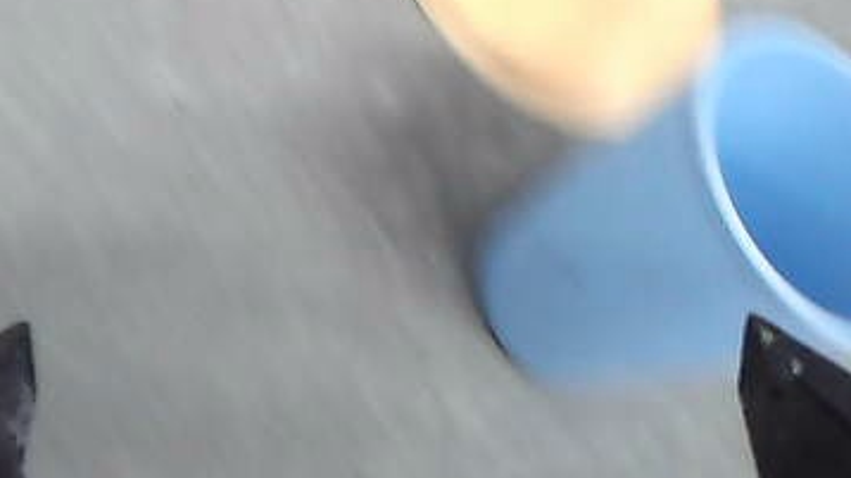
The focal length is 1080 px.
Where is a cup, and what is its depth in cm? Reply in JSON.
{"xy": [778, 198], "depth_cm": 31.4}
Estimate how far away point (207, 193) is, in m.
0.302
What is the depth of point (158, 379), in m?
0.272
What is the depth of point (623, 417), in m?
0.341
